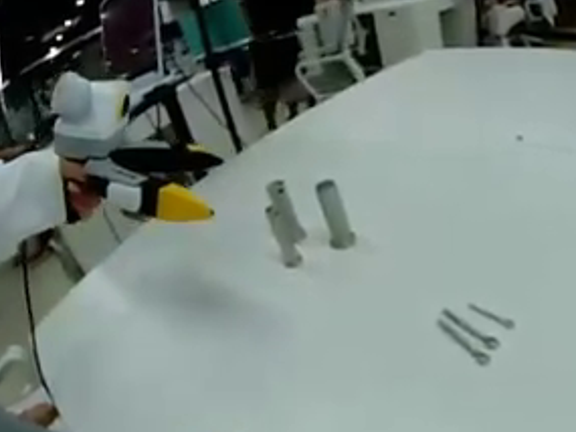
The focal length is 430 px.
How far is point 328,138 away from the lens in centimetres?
70.0

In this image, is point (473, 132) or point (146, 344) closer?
point (146, 344)

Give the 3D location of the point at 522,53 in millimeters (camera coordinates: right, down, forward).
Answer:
(535, -420, 889)

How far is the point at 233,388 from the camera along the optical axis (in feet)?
1.020

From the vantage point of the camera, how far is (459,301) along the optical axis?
295 mm

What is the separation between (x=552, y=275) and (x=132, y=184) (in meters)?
0.342

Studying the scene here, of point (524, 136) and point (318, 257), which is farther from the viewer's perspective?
point (524, 136)

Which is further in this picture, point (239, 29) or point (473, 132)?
point (239, 29)

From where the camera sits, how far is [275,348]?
0.330 meters

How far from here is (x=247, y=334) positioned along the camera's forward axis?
14.12 inches

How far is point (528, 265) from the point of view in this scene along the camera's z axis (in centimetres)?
29.8

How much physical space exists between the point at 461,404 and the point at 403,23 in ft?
11.531

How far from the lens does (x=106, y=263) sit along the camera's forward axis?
23.96 inches

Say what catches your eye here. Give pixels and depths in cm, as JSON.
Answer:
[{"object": "cotter pins", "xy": [467, 332], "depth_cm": 26.8}]

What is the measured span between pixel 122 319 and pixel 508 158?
0.485 m

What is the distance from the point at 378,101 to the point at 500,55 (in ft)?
1.242

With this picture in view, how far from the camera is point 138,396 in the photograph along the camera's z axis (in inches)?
13.53

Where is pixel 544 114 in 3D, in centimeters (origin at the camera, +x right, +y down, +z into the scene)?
(36.2, -16.2, 53.8)
